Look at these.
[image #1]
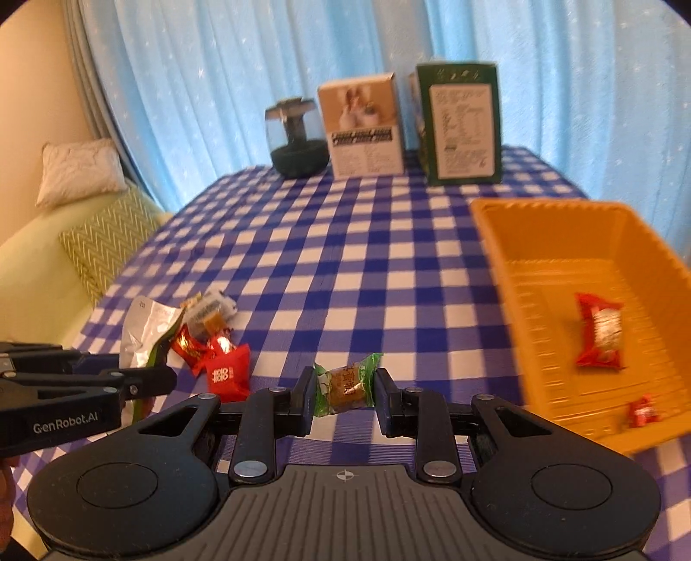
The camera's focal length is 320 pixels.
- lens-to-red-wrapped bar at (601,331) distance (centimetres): 19.5
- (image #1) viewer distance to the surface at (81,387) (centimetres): 10.0
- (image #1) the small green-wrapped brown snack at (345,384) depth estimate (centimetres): 13.3
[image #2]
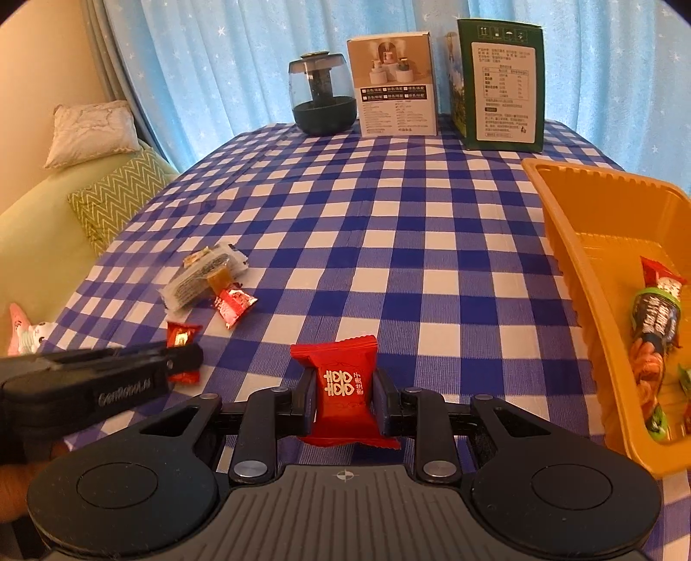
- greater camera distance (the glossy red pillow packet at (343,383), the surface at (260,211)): surface at (260,211)
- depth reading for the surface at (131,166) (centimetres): 100.3
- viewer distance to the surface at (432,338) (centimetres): 21.0
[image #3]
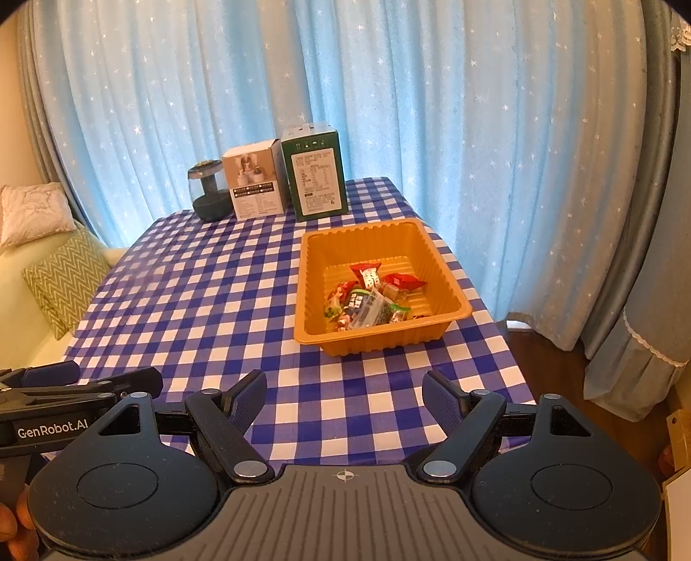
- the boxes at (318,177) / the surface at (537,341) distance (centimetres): 123.6
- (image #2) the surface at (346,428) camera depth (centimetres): 12.3
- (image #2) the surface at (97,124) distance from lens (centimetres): 91.0
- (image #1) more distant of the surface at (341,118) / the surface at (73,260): surface at (73,260)
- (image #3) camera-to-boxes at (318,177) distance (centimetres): 70.1
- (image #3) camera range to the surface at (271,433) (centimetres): 34.7
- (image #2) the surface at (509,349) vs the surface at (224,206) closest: surface at (509,349)
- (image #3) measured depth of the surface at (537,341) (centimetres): 131.3
